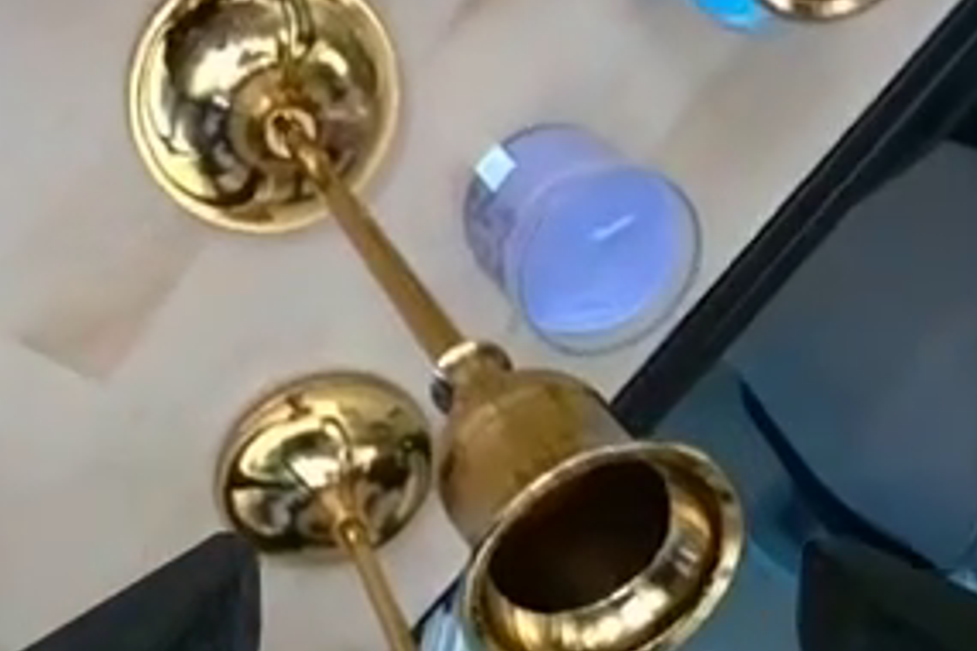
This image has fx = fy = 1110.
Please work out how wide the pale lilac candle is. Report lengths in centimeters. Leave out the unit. 4.8
